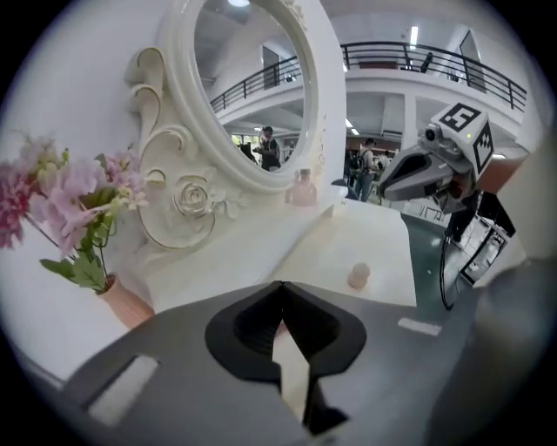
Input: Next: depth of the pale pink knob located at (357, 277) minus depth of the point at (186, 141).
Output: Approximately 3.2 inches.
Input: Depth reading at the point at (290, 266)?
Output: Approximately 11.8 inches.
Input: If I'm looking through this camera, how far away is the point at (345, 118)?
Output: Approximately 34.4 inches.
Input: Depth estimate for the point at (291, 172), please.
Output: Approximately 15.2 inches.
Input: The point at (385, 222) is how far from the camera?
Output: Approximately 18.8 inches.
